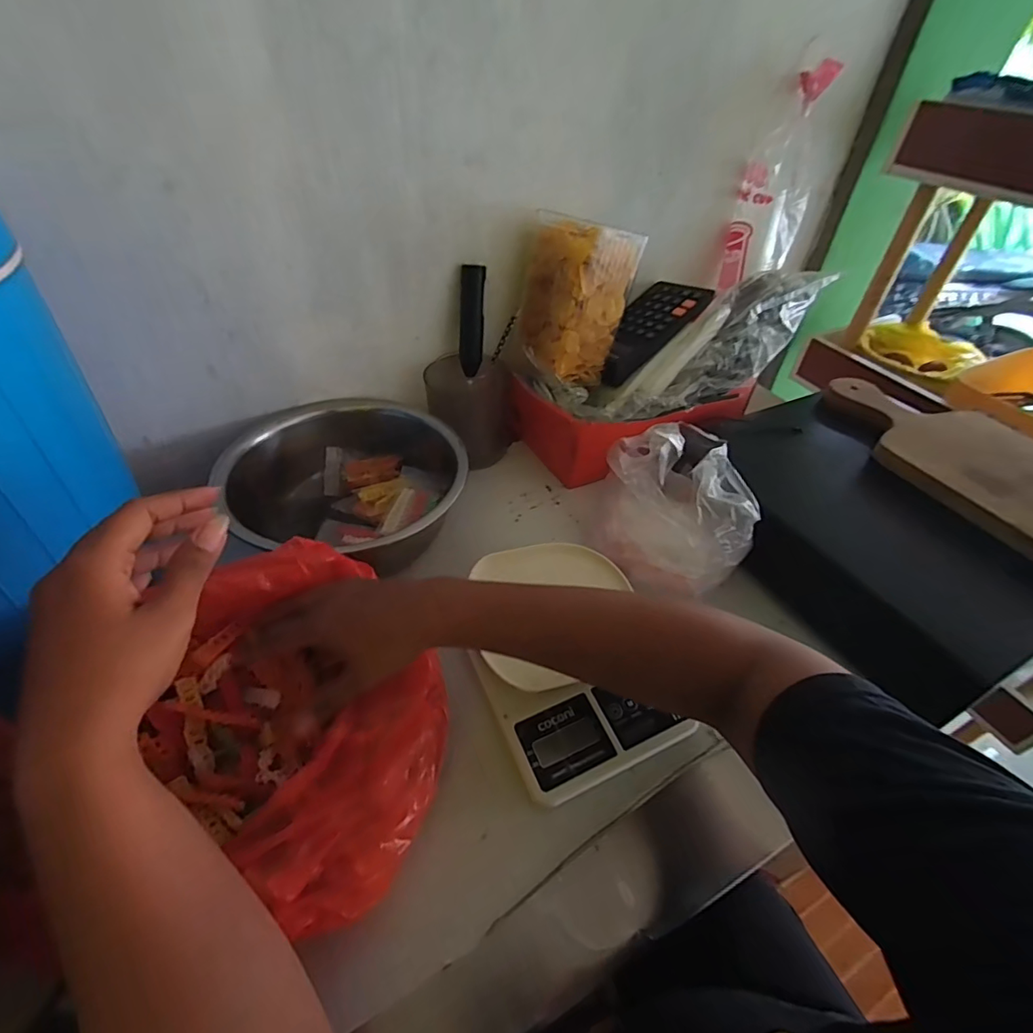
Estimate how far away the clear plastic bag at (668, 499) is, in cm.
52.9
